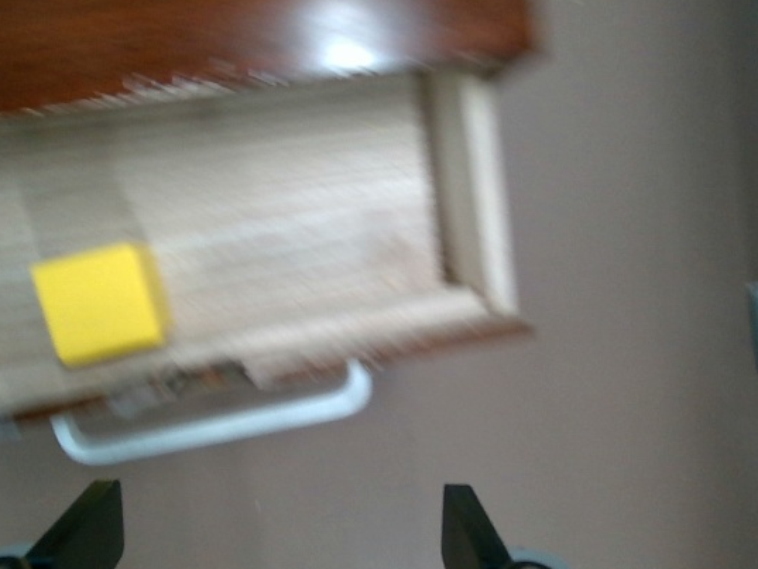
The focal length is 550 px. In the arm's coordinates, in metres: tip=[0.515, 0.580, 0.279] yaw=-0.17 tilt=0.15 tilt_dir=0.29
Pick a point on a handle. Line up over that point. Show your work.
Handle: at (225, 425)
Spot straight below the gripper: (267, 395)
Error right in the picture ≈ -0.023 m
Error up in the picture ≈ -0.014 m
Picture right, in the arm's axes = (cos(yaw), sin(yaw)) = (cos(-0.17), sin(-0.17)) = (0.986, -0.169)
Picture up, in the arm's axes = (-sin(yaw), cos(yaw)) = (0.169, 0.986)
Move = error right · picture right + error up · picture up = -0.023 · (0.986, -0.169) + (-0.014) · (0.169, 0.986) = (-0.025, -0.010) m
Goal = tip + move = (0.515, 0.580) + (-0.025, -0.010) = (0.490, 0.570) m
Distance to move = √((-0.025)² + (-0.010)²) = 0.027 m
Lined up already (within 0.02 m)? 0.027 ≥ 0.02, so no
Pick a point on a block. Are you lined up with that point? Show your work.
Block: at (99, 304)
Spot straight below the gripper: (267, 395)
Error right in the picture ≈ -0.082 m
Error up in the picture ≈ 0.053 m
Picture right, in the arm's axes = (cos(yaw), sin(yaw)) = (cos(-0.17), sin(-0.17)) = (0.986, -0.169)
Picture up, in the arm's axes = (-sin(yaw), cos(yaw)) = (0.169, 0.986)
Move = error right · picture right + error up · picture up = -0.082 · (0.986, -0.169) + 0.053 · (0.169, 0.986) = (-0.072, 0.066) m
Goal = tip + move = (0.515, 0.580) + (-0.072, 0.066) = (0.443, 0.646) m
Distance to move = √((-0.072)² + 0.066²) = 0.098 m
Lined up (within 0.02 m)? 0.098 ≥ 0.02, so no
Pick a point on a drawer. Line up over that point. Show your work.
Drawer: at (264, 226)
Spot straight below the gripper: (267, 395)
Error right in the picture ≈ 0.001 m
Error up in the picture ≈ 0.095 m
Picture right, in the arm's axes = (cos(yaw), sin(yaw)) = (cos(-0.17), sin(-0.17)) = (0.986, -0.169)
Picture up, in the arm's axes = (-sin(yaw), cos(yaw)) = (0.169, 0.986)
Move = error right · picture right + error up · picture up = 0.001 · (0.986, -0.169) + 0.095 · (0.169, 0.986) = (0.017, 0.094) m
Goal = tip + move = (0.515, 0.580) + (0.017, 0.094) = (0.532, 0.674) m
Distance to move = √(0.017² + 0.094²) = 0.096 m
Lined up already (within 0.02 m)? 0.096 ≥ 0.02, so no
